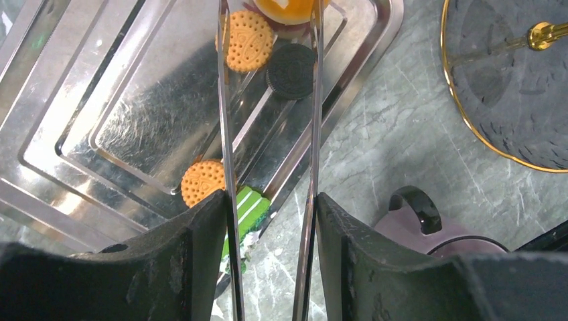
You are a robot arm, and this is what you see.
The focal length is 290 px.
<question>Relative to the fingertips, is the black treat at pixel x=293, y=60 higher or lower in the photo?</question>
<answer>higher</answer>
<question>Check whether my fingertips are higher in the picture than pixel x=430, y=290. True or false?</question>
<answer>true</answer>
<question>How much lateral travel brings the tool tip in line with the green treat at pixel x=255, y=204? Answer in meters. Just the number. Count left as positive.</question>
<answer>0.019</answer>
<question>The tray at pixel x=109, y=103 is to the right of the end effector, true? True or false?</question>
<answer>false</answer>
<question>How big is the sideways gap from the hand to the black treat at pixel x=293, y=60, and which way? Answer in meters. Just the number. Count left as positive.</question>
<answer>-0.013</answer>
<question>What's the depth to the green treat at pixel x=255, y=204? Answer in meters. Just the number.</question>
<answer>0.257</answer>
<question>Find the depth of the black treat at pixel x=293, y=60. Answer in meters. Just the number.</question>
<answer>0.242</answer>
